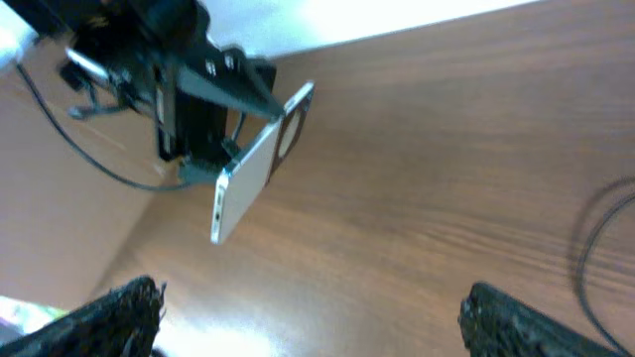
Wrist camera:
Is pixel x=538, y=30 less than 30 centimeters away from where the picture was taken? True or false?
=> False.
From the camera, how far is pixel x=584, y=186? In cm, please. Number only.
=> 33.5
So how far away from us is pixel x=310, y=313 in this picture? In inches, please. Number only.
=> 17.3
